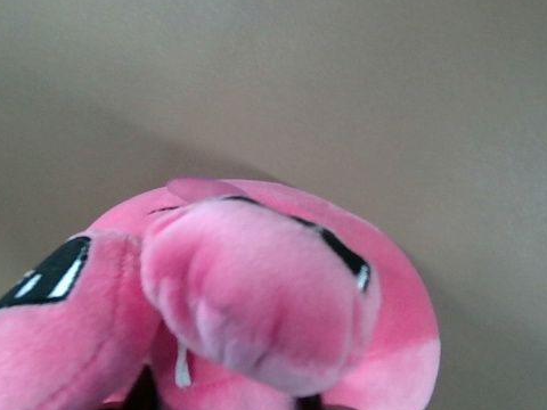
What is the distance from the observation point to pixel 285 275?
0.117m

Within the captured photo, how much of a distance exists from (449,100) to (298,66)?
84 mm

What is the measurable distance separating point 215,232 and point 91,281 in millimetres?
39

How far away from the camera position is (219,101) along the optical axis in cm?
25.3

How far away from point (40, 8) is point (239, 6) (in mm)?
117

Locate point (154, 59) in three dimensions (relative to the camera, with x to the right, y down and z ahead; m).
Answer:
(-0.068, -0.083, 0.253)

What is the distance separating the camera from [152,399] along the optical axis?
0.448 feet

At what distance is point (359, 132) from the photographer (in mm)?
248

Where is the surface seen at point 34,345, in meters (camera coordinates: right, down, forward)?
(-0.061, 0.036, 0.108)

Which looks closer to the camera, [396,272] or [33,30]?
[396,272]

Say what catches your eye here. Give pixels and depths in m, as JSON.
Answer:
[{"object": "toy", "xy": [260, 292], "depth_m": 0.114}]

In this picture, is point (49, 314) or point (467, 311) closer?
point (49, 314)

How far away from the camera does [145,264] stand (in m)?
0.124

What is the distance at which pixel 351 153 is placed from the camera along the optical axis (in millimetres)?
250

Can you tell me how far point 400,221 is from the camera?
0.254 meters

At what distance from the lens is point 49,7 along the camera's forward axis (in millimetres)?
254

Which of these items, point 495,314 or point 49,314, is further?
point 495,314

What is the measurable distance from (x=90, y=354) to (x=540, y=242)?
240mm
